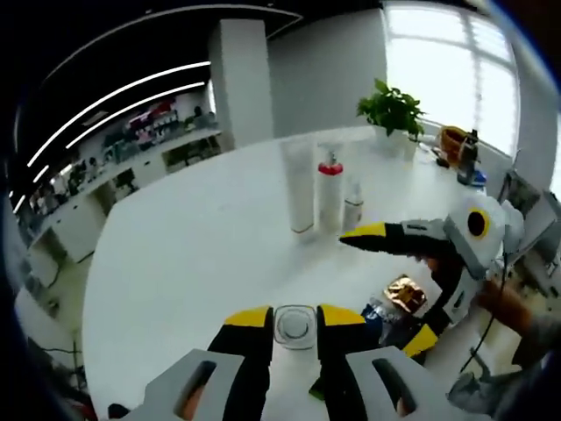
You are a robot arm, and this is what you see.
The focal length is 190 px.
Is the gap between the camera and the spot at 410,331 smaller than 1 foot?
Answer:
Yes.
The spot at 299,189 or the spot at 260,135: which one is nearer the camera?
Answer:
The spot at 299,189.
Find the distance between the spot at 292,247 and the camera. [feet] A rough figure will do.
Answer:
1 foot.
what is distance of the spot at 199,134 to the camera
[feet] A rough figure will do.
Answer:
7 feet.
